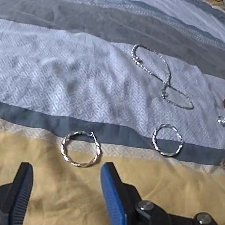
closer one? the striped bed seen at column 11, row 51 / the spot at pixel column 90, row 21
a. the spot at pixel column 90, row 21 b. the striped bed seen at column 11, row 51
b

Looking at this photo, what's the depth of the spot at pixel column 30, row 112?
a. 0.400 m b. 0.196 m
b

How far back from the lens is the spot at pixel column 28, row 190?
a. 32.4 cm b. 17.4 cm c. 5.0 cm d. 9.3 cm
d

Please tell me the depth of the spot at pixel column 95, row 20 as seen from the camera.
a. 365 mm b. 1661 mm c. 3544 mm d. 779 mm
a

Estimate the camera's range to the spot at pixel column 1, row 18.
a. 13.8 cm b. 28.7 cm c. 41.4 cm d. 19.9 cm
b

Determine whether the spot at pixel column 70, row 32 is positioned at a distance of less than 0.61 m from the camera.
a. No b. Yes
b

